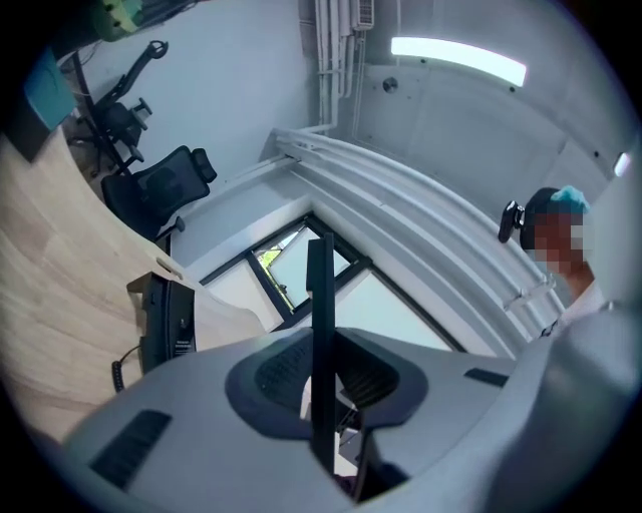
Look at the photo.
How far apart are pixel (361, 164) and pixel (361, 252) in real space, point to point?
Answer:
The real-world distance between pixel (361, 164) and pixel (361, 252) is approximately 80 centimeters.
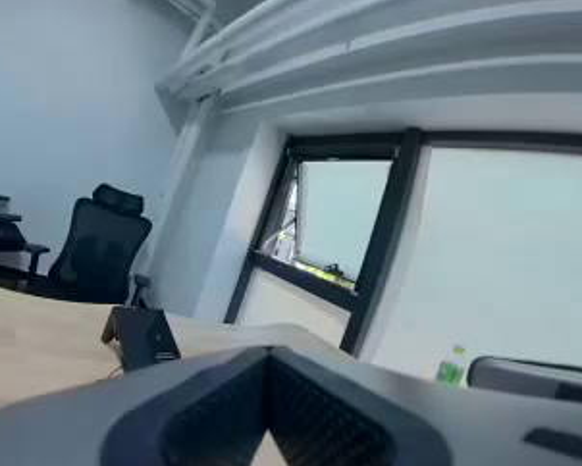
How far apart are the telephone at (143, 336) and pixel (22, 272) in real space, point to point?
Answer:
The real-world distance between the telephone at (143, 336) and pixel (22, 272) is approximately 219 centimeters.
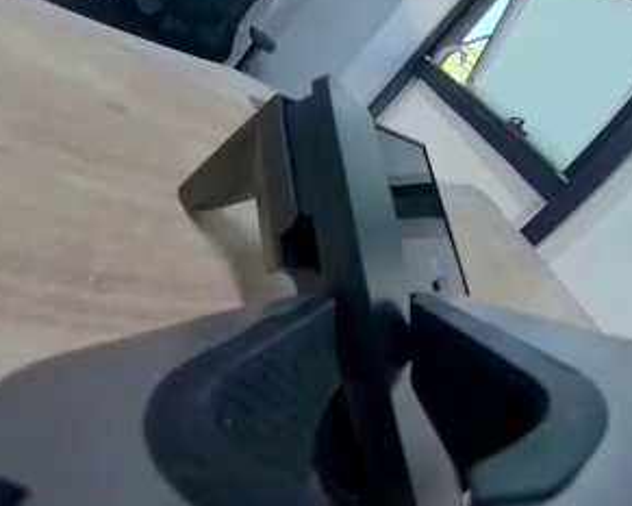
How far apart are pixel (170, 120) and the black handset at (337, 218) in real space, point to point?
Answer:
The real-world distance between pixel (170, 120) and the black handset at (337, 218) is approximately 17 centimeters.
